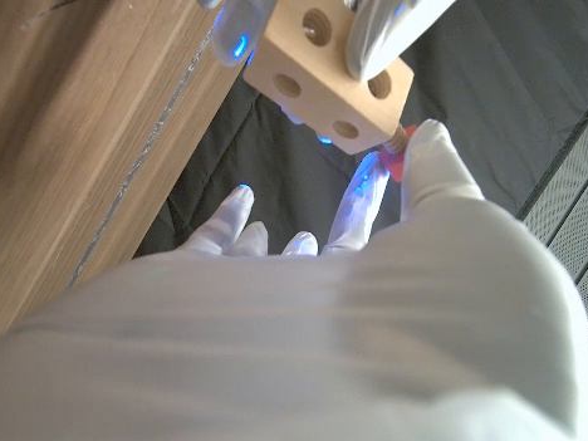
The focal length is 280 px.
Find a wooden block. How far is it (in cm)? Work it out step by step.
Location: (351, 108)
Endpoints: (269, 23), (399, 117)
Size in the image = √((399 − 269)² + (117 − 23)²) = 160 px
Physical size ≈ 5.1 cm
Distance = focal length × physical size ÷ size in the image = 280 × 5.1 ÷ 160 = 8.9 cm
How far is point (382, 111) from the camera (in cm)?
9.6
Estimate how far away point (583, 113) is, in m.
0.790
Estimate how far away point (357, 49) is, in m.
0.086
